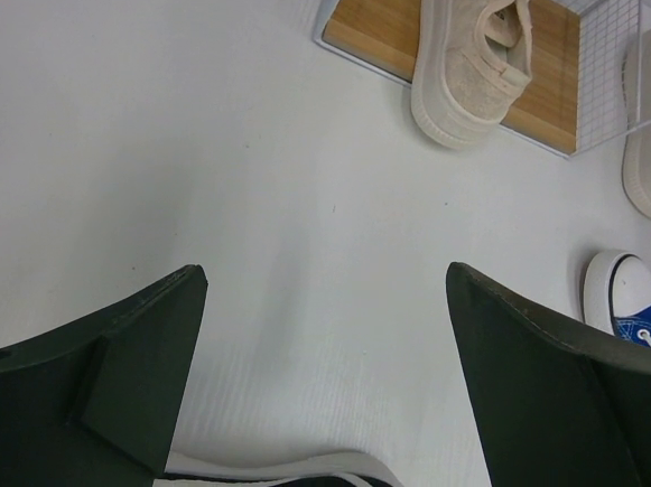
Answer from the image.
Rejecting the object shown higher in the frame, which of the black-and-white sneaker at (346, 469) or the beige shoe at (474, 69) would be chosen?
The black-and-white sneaker.
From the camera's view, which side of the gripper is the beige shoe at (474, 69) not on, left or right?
Left.
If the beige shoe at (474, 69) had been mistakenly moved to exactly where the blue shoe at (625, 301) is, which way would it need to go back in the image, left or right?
Left.
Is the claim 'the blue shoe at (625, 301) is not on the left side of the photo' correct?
Yes.
